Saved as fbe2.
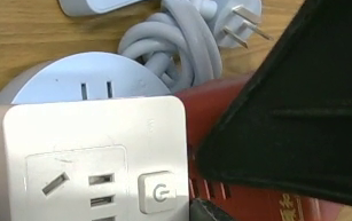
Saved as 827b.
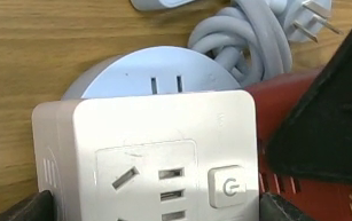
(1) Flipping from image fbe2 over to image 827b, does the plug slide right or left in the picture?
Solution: Right
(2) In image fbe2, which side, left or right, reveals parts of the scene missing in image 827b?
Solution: Right
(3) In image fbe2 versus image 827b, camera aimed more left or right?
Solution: Right
